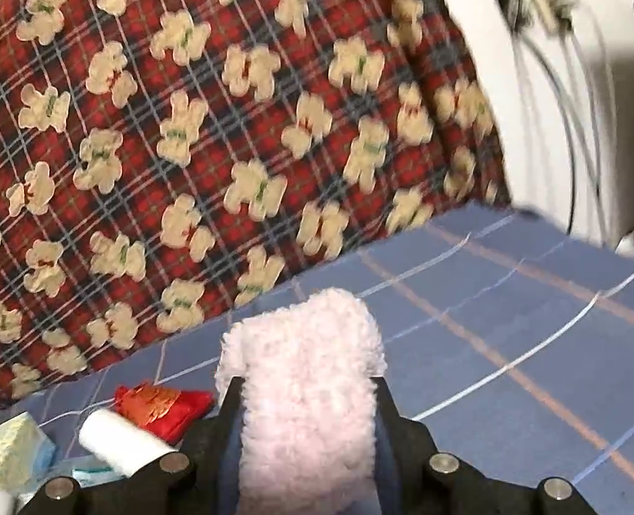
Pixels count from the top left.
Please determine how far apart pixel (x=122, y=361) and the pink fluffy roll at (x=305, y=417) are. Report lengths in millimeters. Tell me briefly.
Looks like 446 mm.

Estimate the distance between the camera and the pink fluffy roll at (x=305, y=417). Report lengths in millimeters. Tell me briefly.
Maybe 95 mm.

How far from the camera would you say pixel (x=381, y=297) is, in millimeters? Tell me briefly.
Approximately 377 mm.

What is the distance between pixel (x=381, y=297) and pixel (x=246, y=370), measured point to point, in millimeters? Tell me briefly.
Estimated: 276 mm.

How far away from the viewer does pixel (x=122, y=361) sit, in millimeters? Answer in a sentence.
The camera is 452 mm from pixel (x=122, y=361).

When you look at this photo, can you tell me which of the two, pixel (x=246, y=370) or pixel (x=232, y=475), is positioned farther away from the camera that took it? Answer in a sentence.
Pixel (x=246, y=370) is the more distant one.

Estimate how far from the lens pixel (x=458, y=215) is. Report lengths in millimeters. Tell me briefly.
490 mm, roughly.

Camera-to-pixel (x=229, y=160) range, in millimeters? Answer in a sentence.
I'd estimate 446 mm.

